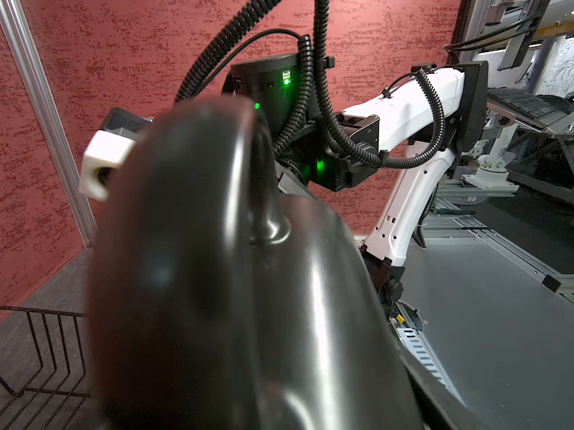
[INFO] the spot at pixel (200, 49) z distance from camera (metres): 0.56
[INFO] distance the spot at pixel (74, 193) to the spot at pixel (2, 184) (metres): 0.17
[INFO] the spot at pixel (421, 280) range from camera (metres): 0.62
[INFO] the spot at pixel (427, 234) z-depth (metres): 0.82
[INFO] the spot at pixel (2, 184) vs the spot at pixel (434, 118) nearer camera: spot at pixel (434, 118)
[INFO] depth of the spot at pixel (75, 147) (metres): 0.63
[INFO] depth at the spot at pixel (74, 193) (metres): 0.66
